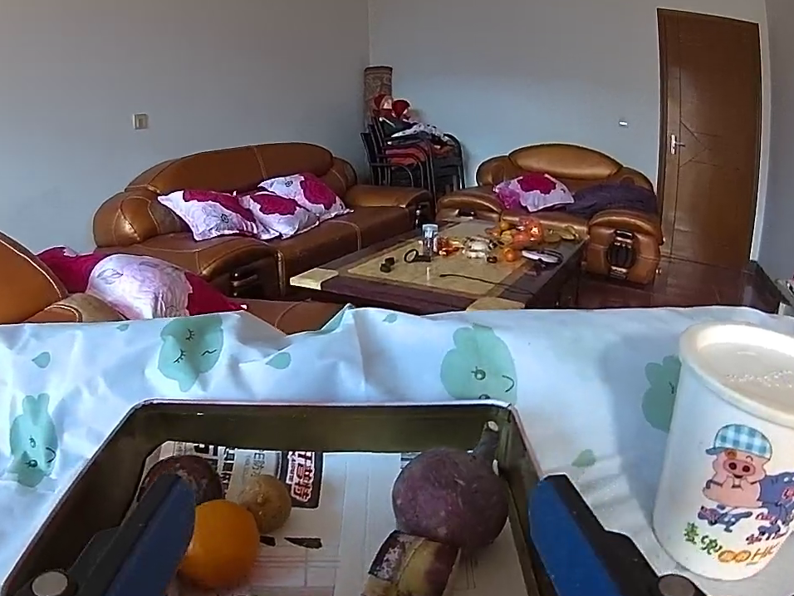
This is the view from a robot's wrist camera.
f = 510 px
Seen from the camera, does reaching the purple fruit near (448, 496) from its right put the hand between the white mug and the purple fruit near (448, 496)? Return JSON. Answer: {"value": "yes"}
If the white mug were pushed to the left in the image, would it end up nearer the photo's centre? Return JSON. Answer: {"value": "yes"}
